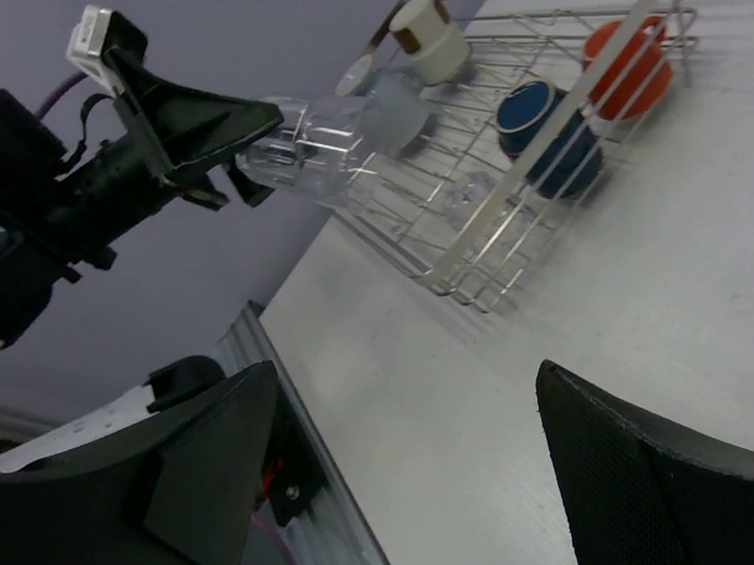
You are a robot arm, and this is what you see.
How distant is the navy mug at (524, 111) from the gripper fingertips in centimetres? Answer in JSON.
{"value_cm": 27.6}

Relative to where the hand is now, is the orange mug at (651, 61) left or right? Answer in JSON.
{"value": "right"}

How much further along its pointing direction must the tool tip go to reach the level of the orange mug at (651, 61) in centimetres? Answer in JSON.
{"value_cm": 29.1}

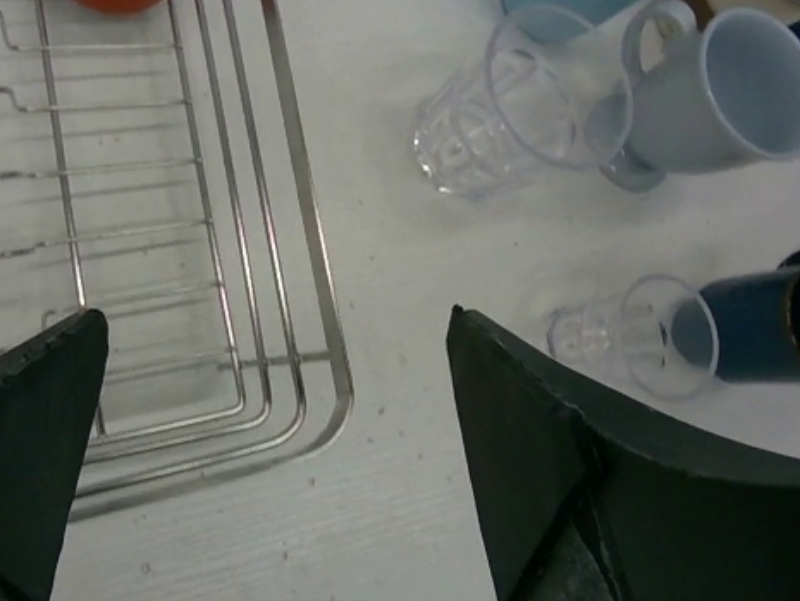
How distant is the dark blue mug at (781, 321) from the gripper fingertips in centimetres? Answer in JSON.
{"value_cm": 32.7}

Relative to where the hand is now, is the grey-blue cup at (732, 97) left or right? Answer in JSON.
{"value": "right"}

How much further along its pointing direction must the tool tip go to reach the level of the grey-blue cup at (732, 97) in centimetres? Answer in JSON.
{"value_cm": 24.4}

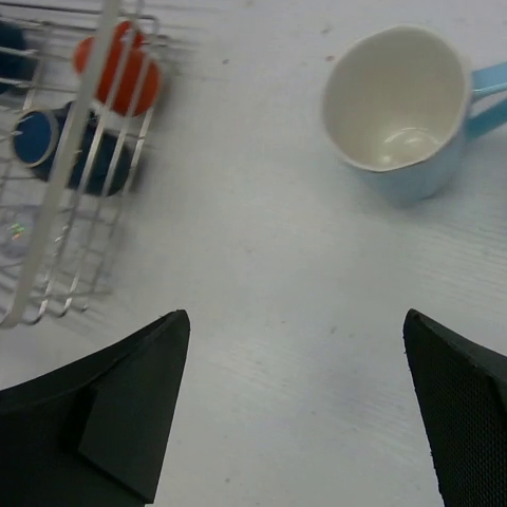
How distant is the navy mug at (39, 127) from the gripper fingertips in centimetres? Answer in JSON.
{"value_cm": 29.6}

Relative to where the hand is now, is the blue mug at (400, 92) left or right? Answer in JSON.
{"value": "right"}

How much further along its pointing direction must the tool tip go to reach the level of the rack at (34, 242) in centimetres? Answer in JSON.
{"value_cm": 12.6}

